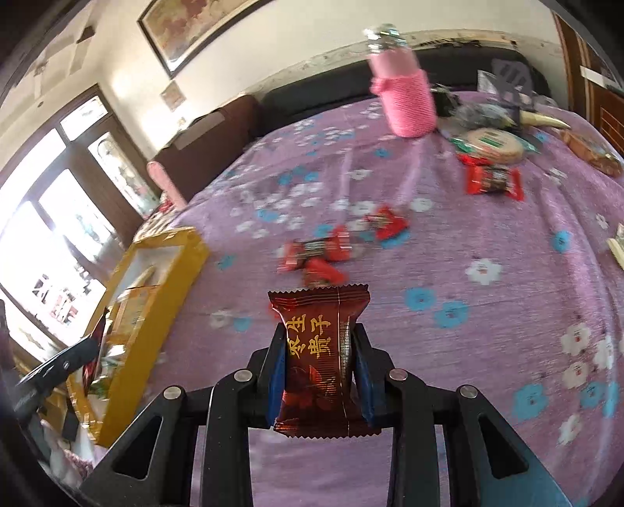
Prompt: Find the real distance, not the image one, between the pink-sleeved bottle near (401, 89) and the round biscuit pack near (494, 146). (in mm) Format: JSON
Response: {"result_mm": 126}

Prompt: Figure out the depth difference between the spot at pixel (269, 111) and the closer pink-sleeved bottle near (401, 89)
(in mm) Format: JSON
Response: {"result_mm": 988}

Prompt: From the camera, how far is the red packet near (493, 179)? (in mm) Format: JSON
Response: {"result_mm": 146}

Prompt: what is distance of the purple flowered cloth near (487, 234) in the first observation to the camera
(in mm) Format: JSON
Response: {"result_mm": 136}

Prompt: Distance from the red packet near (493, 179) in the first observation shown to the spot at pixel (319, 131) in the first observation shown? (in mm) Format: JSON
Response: {"result_mm": 346}

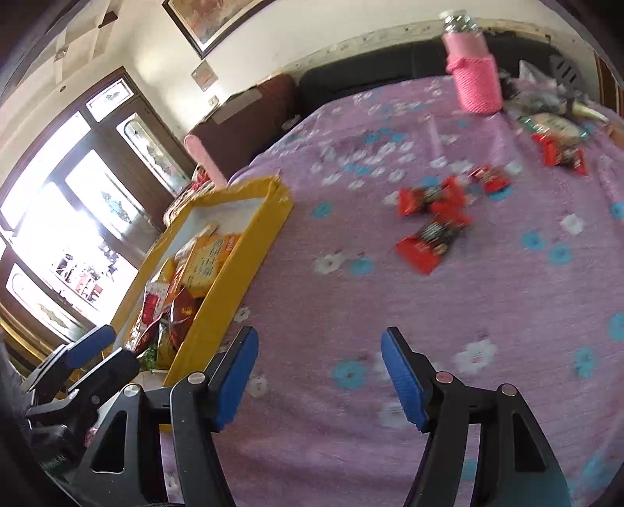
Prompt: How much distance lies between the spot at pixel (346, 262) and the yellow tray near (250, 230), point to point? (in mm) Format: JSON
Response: {"result_mm": 88}

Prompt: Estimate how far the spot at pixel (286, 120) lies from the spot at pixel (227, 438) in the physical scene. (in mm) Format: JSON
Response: {"result_mm": 1553}

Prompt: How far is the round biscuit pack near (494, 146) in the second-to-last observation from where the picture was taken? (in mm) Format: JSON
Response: {"result_mm": 171}

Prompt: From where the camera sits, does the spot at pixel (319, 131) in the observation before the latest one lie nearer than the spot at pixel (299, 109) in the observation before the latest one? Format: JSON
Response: {"result": true}

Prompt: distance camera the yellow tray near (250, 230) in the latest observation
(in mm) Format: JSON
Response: {"result_mm": 201}

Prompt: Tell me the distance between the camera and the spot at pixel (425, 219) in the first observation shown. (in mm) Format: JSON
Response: {"result_mm": 168}

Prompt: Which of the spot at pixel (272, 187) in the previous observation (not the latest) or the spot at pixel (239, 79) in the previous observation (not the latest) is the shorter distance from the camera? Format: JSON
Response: {"result": "spot at pixel (272, 187) in the previous observation (not the latest)"}

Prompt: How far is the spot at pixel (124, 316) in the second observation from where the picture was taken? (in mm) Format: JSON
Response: {"result_mm": 248}

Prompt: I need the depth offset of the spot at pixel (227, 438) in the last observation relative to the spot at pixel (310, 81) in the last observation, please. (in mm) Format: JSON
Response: {"result_mm": -975}

